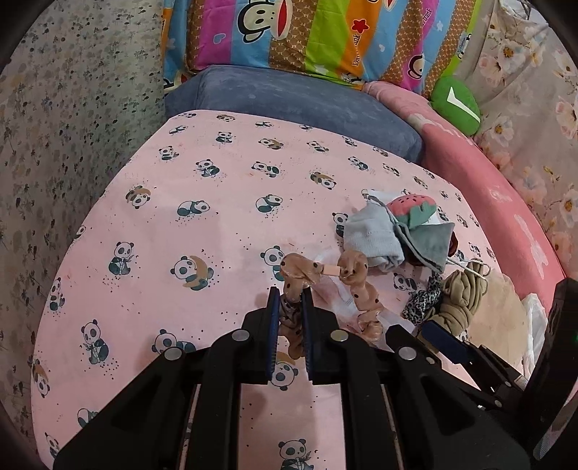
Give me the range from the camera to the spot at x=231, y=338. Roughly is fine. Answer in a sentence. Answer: The camera is separated from the spot at x=231, y=338 by 8 centimetres.
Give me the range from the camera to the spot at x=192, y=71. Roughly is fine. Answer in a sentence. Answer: The camera is separated from the spot at x=192, y=71 by 56 centimetres.
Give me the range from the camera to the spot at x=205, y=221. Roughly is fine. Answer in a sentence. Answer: The camera is separated from the spot at x=205, y=221 by 21 centimetres.
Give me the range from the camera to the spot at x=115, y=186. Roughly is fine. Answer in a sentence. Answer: The camera is separated from the spot at x=115, y=186 by 20 centimetres.
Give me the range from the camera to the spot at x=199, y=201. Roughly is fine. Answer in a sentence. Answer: The camera is separated from the spot at x=199, y=201 by 22 centimetres.
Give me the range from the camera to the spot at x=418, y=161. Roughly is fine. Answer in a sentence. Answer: The camera is separated from the spot at x=418, y=161 by 68 centimetres.
